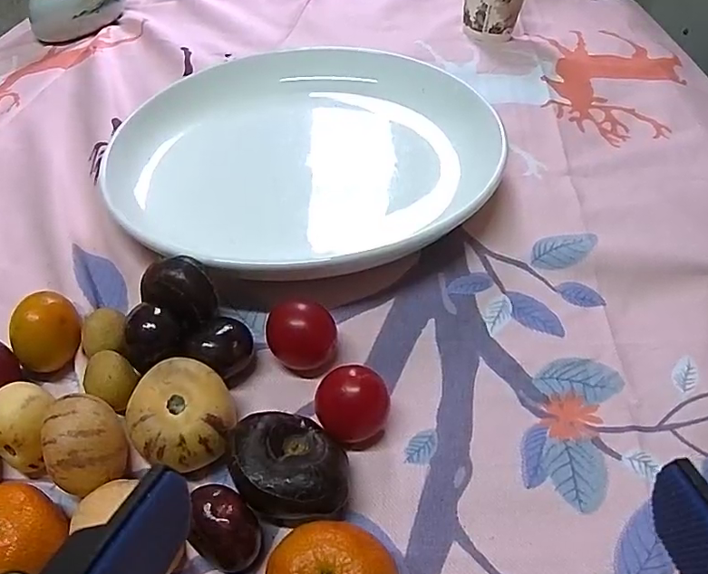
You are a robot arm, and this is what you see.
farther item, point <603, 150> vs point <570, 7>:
point <570, 7>
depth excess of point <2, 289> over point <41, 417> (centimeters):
9
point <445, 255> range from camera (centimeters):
30
